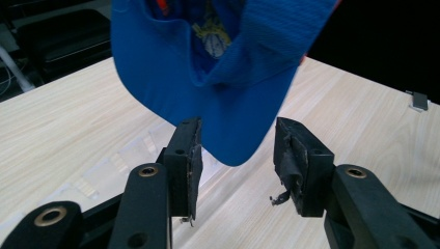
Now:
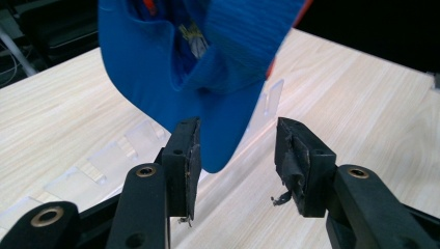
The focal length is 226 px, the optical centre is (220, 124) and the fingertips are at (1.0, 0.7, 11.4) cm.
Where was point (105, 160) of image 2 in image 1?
[98, 175]
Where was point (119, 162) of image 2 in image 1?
[112, 178]
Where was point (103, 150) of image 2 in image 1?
[96, 167]
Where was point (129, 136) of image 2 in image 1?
[121, 152]
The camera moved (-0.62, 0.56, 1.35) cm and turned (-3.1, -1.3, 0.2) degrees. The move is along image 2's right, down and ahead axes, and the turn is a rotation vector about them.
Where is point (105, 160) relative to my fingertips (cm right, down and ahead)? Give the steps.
In image 1: (98, 175)
Lens distortion: small
Without the rotation = (98, 175) rotated by (3.1, 1.3, -0.2) degrees = (106, 162)
Disparity in y = 162 - 160 = 2 px, too small to triangulate
Depth ≈ 21.8 cm
Right of the camera = (x - centre x) · depth / focal length = (105 - 220) · 21.8 / 226 = -11.1 cm
Down from the camera = (y - centre y) · depth / focal length = (160 - 124) · 21.8 / 226 = 3.5 cm
From the fingertips = (right, down, depth) - fingertips = (-11.1, 3.5, 21.8) - (1.0, 0.7, 11.4) = (-12.1, 2.8, 10.4) cm
If I closed now, would that point be between the fingertips? no
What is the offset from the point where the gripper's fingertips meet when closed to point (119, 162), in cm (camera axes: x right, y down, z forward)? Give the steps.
In image 1: (112, 178)
Lens distortion: small
Without the rotation = (112, 178) rotated by (3.1, 1.3, -0.2) degrees = (120, 165)
Disparity in y = 165 - 162 = 3 px, too small to triangulate
Depth ≈ 23.4 cm
Right of the camera = (x - centre x) · depth / focal length = (119 - 220) · 23.4 / 226 = -10.5 cm
Down from the camera = (y - centre y) · depth / focal length = (162 - 124) · 23.4 / 226 = 3.9 cm
From the fingertips = (right, down, depth) - fingertips = (-10.5, 3.9, 23.4) - (1.0, 0.7, 11.4) = (-11.5, 3.2, 12.0) cm
If I closed now, would that point be between the fingertips? no
